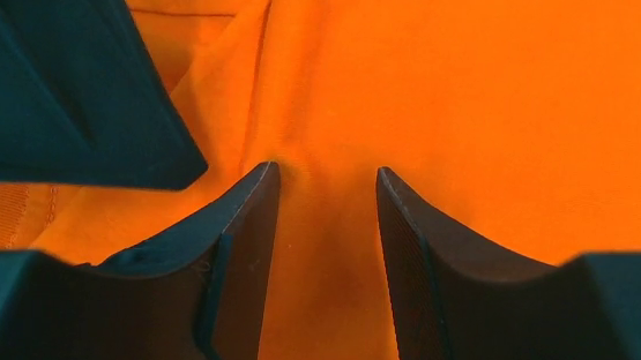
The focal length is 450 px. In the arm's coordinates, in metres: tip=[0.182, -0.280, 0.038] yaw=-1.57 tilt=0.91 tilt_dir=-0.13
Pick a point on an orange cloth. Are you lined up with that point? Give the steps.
Orange cloth: pixel (353, 6)
Spot straight below the gripper: (323, 174)
Error right in the image ~ 0.010 m
Error up in the image ~ 0.056 m
Image right, in the arm's axes = (cos(yaw), sin(yaw)) = (cos(-1.57), sin(-1.57)) = (0.001, -1.000)
Image up, in the arm's axes = (-sin(yaw), cos(yaw)) = (1.000, 0.001)
Move = error right * image right + error up * image up = 0.010 * (0.001, -1.000) + 0.056 * (1.000, 0.001) = (0.056, -0.010) m
Target = tip + move = (0.182, -0.280) + (0.056, -0.010) = (0.238, -0.290) m
Distance to move = sqrt(0.056**2 + (-0.010)**2) = 0.057 m
Lined up (within 0.02 m)? 0.057 >= 0.02, so no
